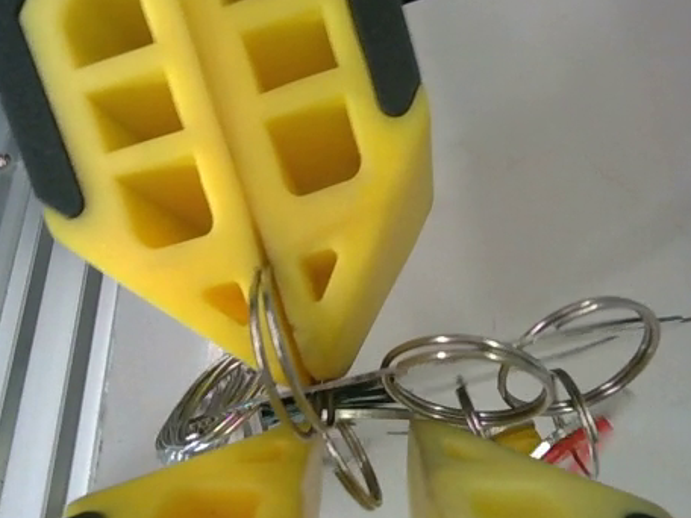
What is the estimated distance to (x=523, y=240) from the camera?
0.253 metres

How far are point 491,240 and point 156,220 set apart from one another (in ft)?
0.645

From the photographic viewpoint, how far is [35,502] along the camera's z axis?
0.246m

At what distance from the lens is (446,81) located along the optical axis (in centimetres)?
29.2

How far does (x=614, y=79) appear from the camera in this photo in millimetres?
276

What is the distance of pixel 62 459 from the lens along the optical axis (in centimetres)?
25.0

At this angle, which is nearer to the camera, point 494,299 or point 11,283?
point 494,299

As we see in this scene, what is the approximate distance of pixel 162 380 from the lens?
256mm

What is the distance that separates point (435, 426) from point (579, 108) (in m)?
0.229

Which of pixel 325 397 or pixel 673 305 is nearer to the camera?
pixel 325 397

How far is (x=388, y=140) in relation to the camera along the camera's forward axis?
0.072 meters

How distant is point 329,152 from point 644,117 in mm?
238

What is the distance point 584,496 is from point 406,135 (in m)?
0.047

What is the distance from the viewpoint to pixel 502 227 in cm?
25.6

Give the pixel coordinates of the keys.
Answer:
(564, 447)

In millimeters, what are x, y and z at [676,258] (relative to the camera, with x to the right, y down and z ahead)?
(135, 0, 239)

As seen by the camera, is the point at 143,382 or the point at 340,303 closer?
the point at 340,303

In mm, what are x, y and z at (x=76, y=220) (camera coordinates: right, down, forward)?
(-34, -5, 76)
